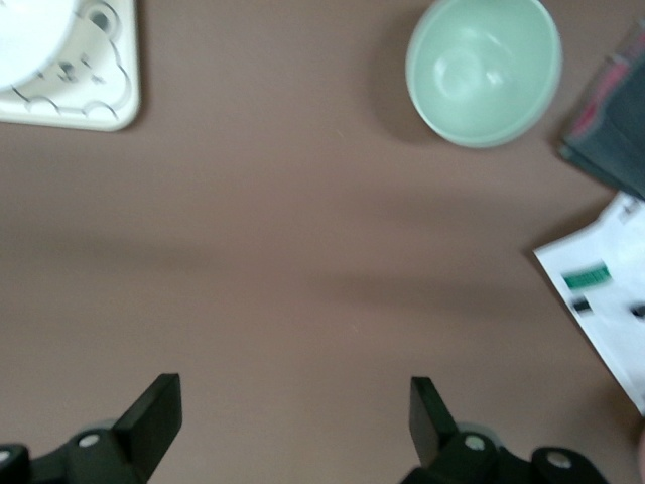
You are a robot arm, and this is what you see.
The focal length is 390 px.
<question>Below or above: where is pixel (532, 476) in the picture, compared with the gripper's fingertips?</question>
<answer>In the picture, pixel (532, 476) is below the gripper's fingertips.</answer>
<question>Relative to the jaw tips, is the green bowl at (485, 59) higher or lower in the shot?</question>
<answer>In the shot, the green bowl at (485, 59) appears higher than the jaw tips.</answer>
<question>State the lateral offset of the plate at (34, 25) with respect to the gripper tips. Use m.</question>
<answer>That's 0.255 meters to the left.</answer>
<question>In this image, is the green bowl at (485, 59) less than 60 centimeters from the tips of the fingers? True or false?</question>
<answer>true</answer>
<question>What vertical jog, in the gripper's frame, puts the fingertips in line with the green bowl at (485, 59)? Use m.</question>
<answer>It's 0.203 meters up in the gripper's frame.</answer>
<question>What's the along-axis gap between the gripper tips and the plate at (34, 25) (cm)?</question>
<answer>Something like 22.5 centimeters.</answer>
